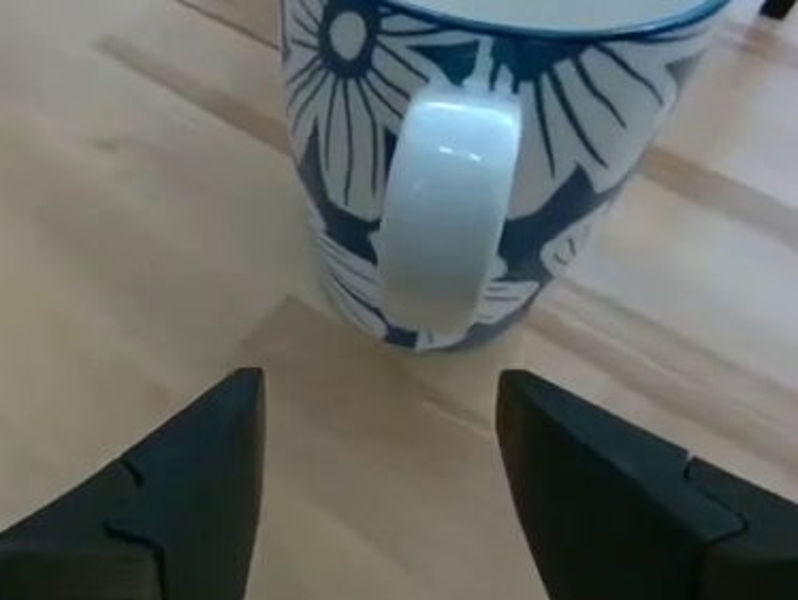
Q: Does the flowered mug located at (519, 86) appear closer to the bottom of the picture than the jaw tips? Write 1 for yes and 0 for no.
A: 0
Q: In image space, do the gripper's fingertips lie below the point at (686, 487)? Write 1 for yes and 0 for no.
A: 0
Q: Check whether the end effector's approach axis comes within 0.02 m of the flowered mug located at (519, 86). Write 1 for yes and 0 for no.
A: 0
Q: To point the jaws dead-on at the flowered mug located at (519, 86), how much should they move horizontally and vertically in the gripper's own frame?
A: right by 0.017 m; up by 0.046 m
